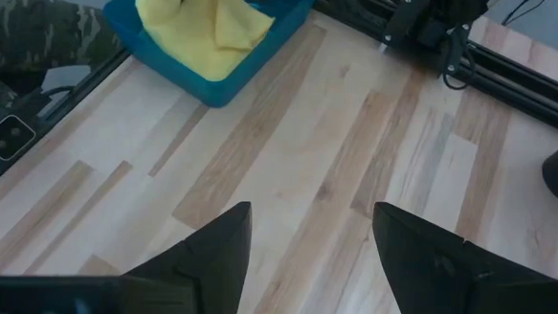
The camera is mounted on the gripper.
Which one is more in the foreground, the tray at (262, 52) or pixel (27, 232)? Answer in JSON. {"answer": "pixel (27, 232)"}
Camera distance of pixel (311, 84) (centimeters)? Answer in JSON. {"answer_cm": 45.6}
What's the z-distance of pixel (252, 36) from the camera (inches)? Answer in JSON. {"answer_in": 16.4}
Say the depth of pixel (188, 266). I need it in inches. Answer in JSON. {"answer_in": 2.4}
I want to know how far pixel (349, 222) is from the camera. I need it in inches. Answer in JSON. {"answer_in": 14.7}
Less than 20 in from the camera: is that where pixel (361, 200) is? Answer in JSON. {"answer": true}
